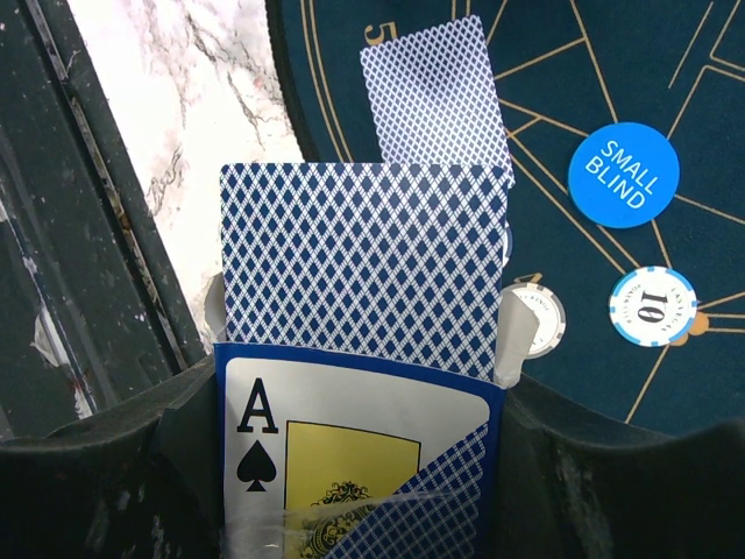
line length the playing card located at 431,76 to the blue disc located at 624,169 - 10.5 cm
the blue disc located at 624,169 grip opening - 5.1 cm
